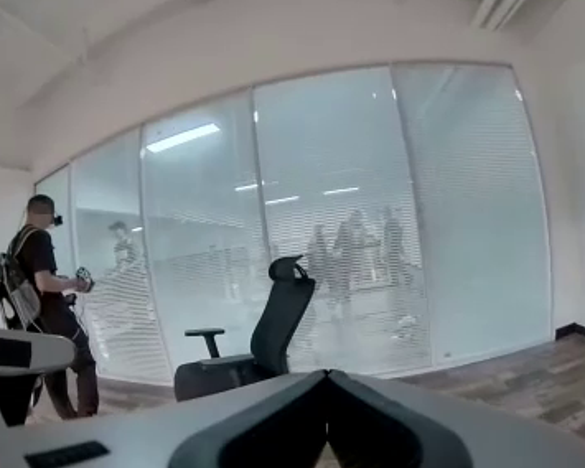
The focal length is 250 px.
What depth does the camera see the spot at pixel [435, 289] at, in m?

roughly 1.508 meters

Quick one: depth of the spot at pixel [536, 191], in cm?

roughly 133.0 centimeters

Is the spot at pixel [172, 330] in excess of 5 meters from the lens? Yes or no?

no

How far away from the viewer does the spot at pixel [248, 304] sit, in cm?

roughly 180.7 centimeters

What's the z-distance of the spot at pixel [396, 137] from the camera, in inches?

roughly 62.5 inches

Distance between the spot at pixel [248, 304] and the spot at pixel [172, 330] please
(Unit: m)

roughly 0.765 meters

